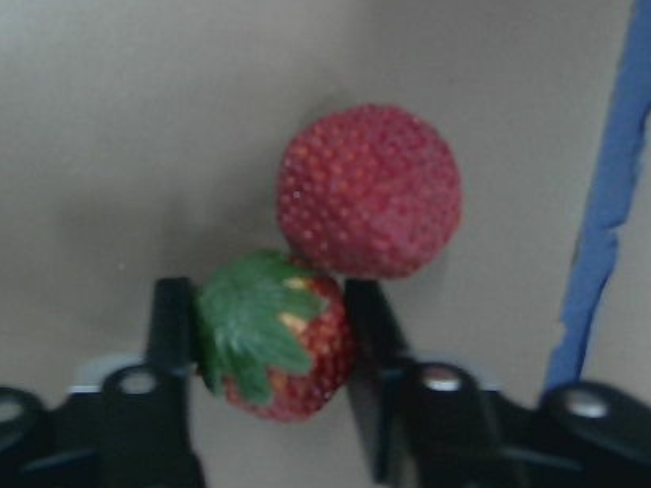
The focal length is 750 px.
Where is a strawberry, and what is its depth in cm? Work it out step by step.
Location: (275, 334)
Edges: (275, 252), (275, 418)
Size in the image = 418 − 252 = 166 px
Physical size ≈ 3.0 cm
Distance from the camera = focal length × physical size ÷ size in the image = 750 × 3.0 ÷ 166 = 13.6 cm
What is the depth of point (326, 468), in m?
0.18
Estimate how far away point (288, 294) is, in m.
0.13
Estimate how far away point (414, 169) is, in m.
0.13
